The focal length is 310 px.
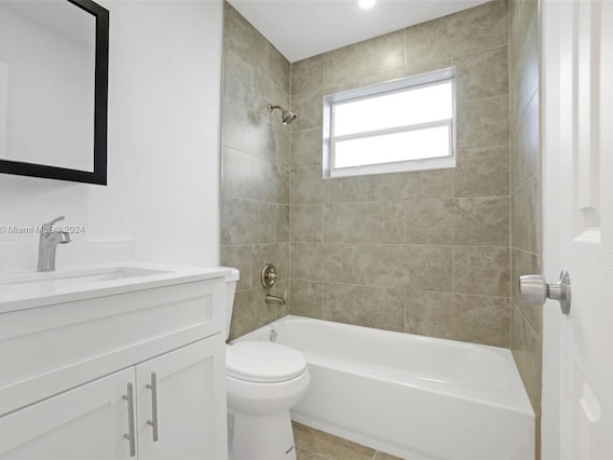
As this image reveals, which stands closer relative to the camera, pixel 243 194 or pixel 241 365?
pixel 241 365

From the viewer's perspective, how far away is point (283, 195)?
2.54 meters

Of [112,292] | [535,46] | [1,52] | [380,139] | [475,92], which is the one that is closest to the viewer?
[112,292]

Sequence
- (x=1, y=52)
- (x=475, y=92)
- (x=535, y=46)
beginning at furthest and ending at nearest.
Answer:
(x=475, y=92) → (x=535, y=46) → (x=1, y=52)

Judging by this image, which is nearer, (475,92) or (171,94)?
(171,94)

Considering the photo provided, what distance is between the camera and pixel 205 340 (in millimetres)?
1058

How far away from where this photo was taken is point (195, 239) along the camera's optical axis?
1763mm

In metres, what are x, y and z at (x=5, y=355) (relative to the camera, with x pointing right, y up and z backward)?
(-0.61, -0.25, -0.60)

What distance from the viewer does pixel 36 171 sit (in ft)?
3.34

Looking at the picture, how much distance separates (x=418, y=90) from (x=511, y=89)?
63cm

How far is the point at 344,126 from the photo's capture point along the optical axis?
259 centimetres

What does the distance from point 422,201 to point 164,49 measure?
1.80m

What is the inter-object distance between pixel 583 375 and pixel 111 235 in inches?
60.1

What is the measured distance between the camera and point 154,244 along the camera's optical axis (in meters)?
1.52

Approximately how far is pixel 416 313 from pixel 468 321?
0.32 metres

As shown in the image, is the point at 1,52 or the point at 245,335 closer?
the point at 1,52

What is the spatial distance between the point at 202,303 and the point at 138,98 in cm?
106

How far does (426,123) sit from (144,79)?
1.85 metres

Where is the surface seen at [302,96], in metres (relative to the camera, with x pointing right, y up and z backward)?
(-0.04, 1.10, -2.57)

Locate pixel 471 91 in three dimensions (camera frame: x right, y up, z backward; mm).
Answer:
(1051, 892, -2053)

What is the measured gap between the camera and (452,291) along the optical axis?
6.86ft

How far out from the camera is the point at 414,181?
2195 mm

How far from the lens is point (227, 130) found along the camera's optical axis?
198 cm
